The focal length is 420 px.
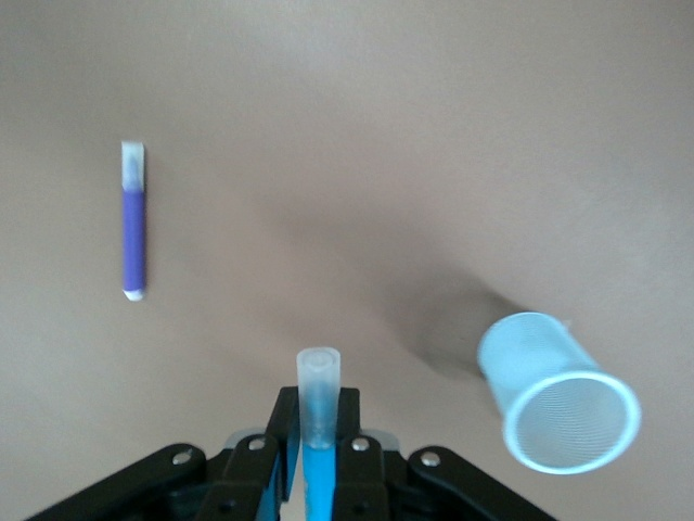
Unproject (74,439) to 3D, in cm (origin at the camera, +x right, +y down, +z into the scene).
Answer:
(-29.1, 18.7, 43.9)

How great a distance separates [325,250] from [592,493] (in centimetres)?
38.5

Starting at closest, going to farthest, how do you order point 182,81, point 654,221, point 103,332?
1. point 182,81
2. point 654,221
3. point 103,332

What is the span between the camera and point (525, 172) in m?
0.330

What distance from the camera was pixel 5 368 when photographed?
41.2 cm

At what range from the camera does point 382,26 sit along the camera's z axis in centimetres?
29.9

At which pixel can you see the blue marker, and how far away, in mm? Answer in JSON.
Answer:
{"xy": [317, 396], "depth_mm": 144}

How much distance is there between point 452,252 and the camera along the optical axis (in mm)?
354

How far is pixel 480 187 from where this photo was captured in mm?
335

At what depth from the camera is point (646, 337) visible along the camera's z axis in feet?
1.227

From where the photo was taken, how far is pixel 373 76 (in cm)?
31.1

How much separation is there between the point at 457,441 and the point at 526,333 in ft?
0.496

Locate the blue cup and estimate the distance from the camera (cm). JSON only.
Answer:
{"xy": [548, 380], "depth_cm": 28.5}

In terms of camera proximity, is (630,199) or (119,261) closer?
(630,199)

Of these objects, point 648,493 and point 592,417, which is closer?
point 592,417

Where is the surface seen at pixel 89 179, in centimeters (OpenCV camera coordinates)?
(-21.5, -6.8, 34.4)

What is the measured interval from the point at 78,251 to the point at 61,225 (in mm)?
26

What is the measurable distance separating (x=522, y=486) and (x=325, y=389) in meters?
0.401

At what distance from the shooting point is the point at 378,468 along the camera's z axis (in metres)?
0.108
